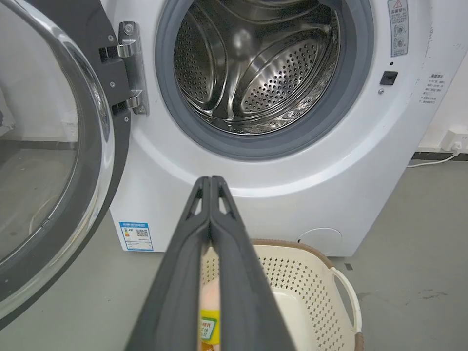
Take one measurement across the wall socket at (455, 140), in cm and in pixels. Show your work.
True span ≈ 11.6 cm
Edges: (450, 151), (462, 127)
Span in the image = √((462 − 450)² + (151 − 127)²) = 27 px
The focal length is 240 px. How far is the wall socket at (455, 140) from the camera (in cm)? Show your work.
Distance = focal length × true span ÷ span in the image = 240 × 11.6 ÷ 27 = 103.1 cm
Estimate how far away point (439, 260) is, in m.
0.647
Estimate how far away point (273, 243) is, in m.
0.515
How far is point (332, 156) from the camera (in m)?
0.461
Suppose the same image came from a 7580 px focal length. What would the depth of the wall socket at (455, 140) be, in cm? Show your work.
Distance = focal length × true span ÷ span in the image = 7580 × 11.6 ÷ 27 = 3256.6 cm
